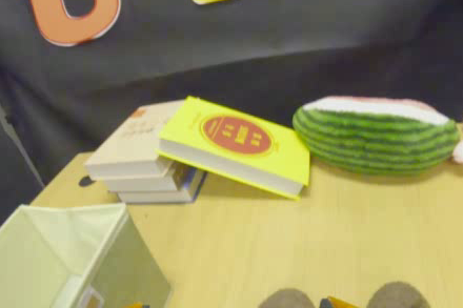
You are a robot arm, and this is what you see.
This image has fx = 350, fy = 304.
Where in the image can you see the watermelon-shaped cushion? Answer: (376, 134)
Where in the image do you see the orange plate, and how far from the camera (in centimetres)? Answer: Not found.
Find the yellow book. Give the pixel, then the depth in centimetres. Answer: (236, 142), 60.7 centimeters
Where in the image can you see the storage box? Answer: (47, 281)
